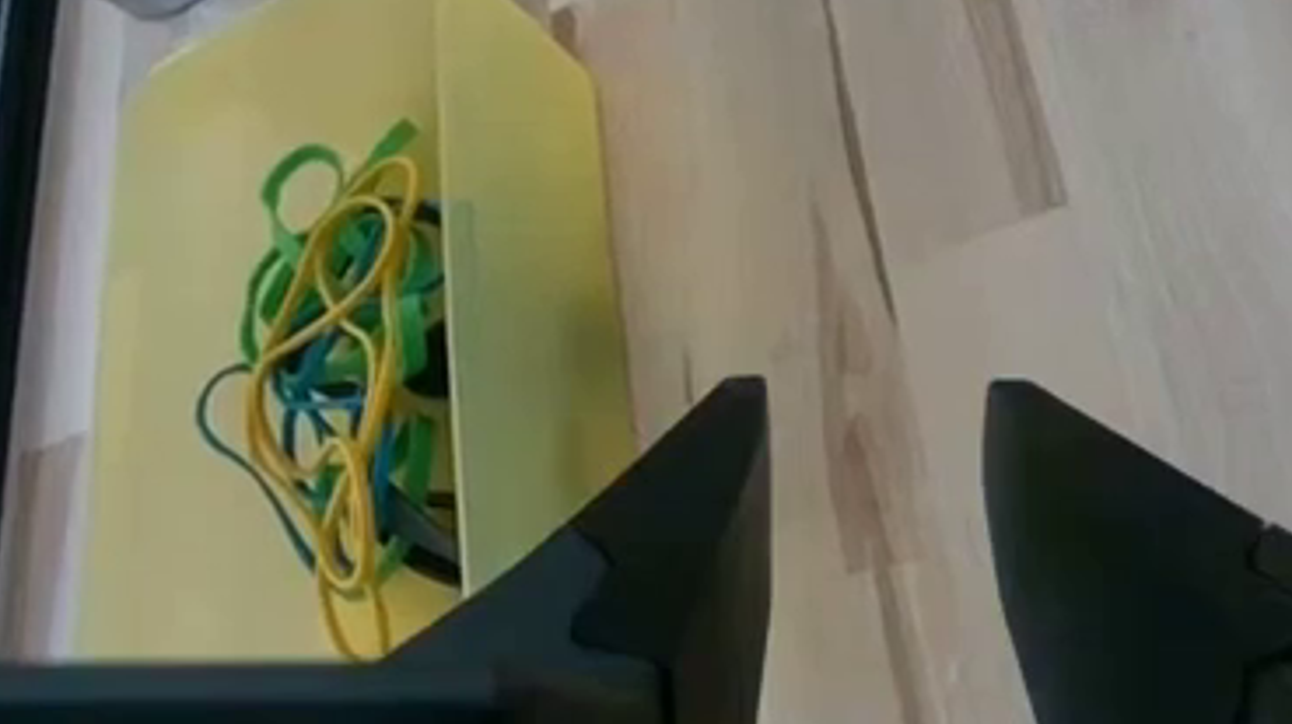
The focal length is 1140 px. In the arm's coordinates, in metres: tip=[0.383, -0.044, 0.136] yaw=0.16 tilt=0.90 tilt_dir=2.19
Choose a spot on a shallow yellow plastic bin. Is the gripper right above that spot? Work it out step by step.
Shallow yellow plastic bin: at (390, 43)
Where the gripper would land: (1163, 581)
Error right in the picture ≈ -0.175 m
Error up in the picture ≈ 0.147 m
Picture right, in the arm's axes = (cos(yaw), sin(yaw)) = (cos(0.16), sin(0.16)) = (0.987, 0.159)
Picture up, in the arm's axes = (-sin(yaw), cos(yaw)) = (-0.159, 0.987)
Move = error right · picture right + error up · picture up = -0.175 · (0.987, 0.159) + 0.147 · (-0.159, 0.987) = (-0.196, 0.117) m
Target = tip + move = (0.383, -0.044) + (-0.196, 0.117) = (0.187, 0.073) m
Length of the move = √((-0.196)² + 0.117²) = 0.228 m
Lined up (within 0.02 m)? 0.228 ≥ 0.02, so no
